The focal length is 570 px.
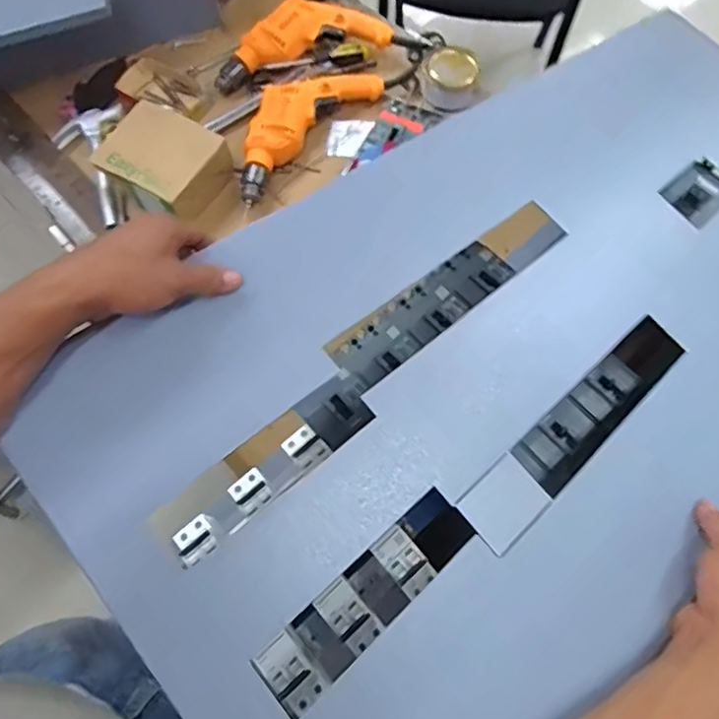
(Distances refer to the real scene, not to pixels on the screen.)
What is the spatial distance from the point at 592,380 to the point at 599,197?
0.914ft

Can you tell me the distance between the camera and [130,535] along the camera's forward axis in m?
0.405

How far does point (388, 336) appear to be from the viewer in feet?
2.137

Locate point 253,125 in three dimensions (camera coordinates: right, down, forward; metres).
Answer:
(-0.169, -0.372, 0.884)

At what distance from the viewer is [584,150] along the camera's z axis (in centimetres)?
74.7

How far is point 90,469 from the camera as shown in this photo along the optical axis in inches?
15.88

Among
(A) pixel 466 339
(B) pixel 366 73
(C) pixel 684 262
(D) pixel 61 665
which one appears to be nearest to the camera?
(A) pixel 466 339

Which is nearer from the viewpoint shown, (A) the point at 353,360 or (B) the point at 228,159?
(A) the point at 353,360

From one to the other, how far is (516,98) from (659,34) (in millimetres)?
294

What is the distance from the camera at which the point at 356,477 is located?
443mm

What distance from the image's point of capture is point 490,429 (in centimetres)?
48.7

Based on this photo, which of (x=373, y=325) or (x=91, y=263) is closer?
(x=91, y=263)

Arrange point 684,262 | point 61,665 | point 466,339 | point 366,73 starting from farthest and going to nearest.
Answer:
point 366,73 > point 684,262 > point 61,665 > point 466,339

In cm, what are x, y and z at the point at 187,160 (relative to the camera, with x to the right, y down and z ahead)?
(-26.0, -30.1, 83.9)

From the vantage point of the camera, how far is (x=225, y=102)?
39.23 inches

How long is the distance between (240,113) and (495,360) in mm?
720

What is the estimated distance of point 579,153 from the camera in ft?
2.438

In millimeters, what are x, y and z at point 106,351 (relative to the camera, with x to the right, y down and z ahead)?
(-194, -7, 432)

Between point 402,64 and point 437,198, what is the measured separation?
0.419 meters

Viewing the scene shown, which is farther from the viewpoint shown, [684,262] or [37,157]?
[37,157]

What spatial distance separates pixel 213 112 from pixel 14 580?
1221 mm

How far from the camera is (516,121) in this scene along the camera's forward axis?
72.1cm

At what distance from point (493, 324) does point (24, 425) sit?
1.278 ft
